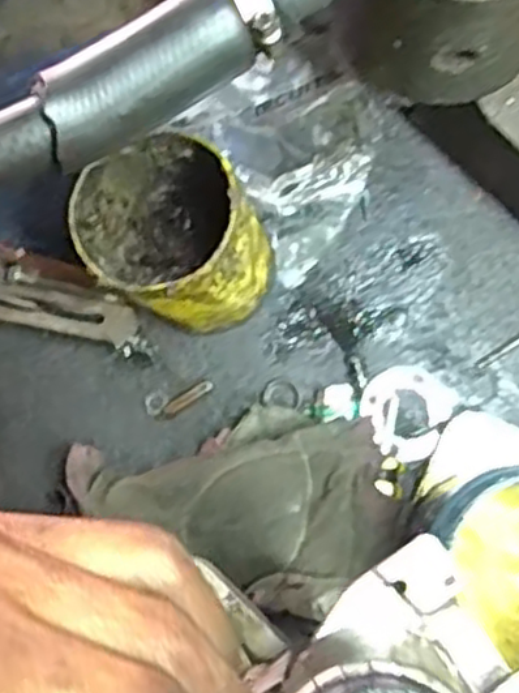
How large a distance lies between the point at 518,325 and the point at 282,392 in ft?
0.434

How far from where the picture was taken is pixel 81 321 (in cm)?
46.9

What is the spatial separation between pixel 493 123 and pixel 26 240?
0.261 metres

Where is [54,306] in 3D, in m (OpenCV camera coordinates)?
(-0.109, -0.023, 0.476)

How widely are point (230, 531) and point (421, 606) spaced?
0.176 metres

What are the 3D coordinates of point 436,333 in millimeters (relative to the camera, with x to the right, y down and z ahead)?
(97, -8, 474)

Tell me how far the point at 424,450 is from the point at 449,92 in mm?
200

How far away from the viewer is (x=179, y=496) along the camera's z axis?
0.439 meters

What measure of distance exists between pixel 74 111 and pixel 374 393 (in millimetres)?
256

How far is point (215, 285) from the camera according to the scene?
1.303 ft

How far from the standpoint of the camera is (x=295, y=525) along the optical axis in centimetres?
43.9

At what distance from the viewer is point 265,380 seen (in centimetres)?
47.5

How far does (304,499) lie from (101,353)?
14.4cm

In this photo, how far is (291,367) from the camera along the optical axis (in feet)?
1.564

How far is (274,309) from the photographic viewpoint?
48.4 cm

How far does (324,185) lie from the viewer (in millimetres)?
457

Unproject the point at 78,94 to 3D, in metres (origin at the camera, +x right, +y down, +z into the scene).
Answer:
(-0.052, -0.073, 0.250)

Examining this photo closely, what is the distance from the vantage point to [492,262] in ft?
1.566
